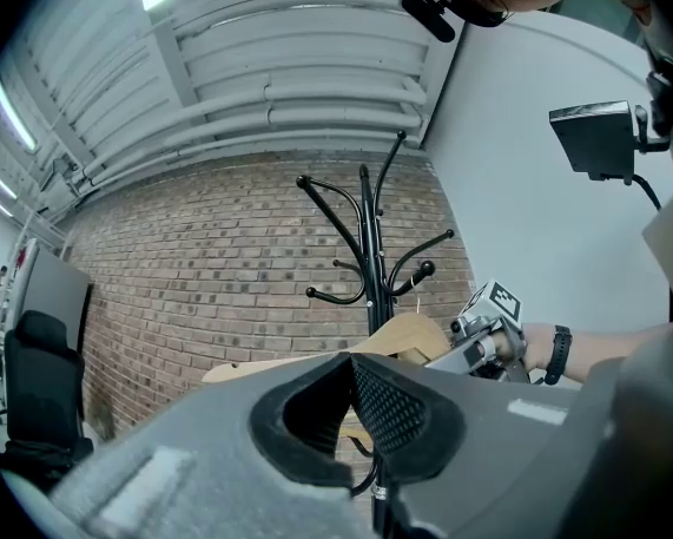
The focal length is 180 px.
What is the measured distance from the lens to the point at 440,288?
745 millimetres

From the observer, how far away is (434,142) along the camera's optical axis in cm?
101.9

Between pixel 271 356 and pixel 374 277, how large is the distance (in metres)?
0.556

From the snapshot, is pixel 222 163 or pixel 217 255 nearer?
pixel 217 255

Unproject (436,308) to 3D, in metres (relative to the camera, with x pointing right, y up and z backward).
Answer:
(0.441, -0.174, -0.710)

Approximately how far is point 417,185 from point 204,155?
5.329 feet

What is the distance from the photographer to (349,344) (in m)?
0.664

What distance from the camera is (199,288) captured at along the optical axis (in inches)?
29.10

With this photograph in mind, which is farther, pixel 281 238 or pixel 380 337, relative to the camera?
pixel 281 238

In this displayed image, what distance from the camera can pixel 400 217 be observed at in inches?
35.17

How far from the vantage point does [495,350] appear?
177mm

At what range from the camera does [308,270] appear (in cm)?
77.6

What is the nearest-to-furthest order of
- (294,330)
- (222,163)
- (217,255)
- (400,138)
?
1. (400,138)
2. (294,330)
3. (217,255)
4. (222,163)

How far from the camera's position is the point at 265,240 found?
2.741 feet

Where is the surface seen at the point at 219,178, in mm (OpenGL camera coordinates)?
(-804, 615, -1025)

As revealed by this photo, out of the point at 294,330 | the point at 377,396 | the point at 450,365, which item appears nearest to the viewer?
the point at 377,396

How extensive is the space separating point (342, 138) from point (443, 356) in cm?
138.0

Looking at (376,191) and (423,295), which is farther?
(423,295)

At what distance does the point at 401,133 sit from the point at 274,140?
114.3cm

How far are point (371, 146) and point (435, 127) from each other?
502 mm

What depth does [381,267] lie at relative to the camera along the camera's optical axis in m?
0.333

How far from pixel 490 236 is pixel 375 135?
92.1 centimetres

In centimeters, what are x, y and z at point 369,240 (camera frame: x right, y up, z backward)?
(6.8, 6.2, -36.2)
